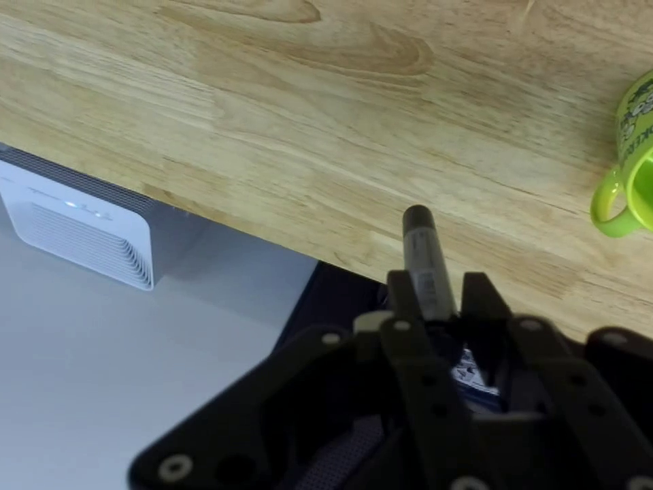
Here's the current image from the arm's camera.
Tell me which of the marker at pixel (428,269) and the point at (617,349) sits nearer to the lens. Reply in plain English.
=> That's the point at (617,349).
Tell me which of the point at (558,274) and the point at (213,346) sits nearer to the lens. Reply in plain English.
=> That's the point at (558,274).
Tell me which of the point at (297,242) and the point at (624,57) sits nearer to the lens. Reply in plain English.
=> That's the point at (624,57).
